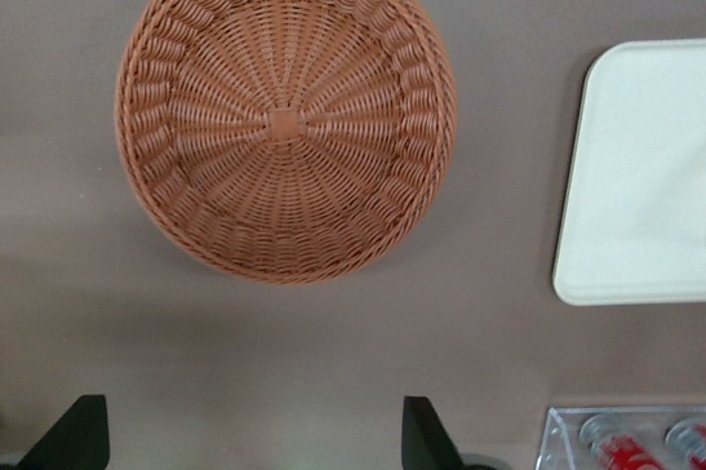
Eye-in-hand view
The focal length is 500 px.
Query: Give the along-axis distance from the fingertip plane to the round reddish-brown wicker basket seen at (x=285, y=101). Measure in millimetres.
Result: That'd be 325 millimetres.
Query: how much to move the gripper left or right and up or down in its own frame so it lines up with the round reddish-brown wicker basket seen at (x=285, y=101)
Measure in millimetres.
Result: The gripper should go 4 millimetres to the right and 131 millimetres up.
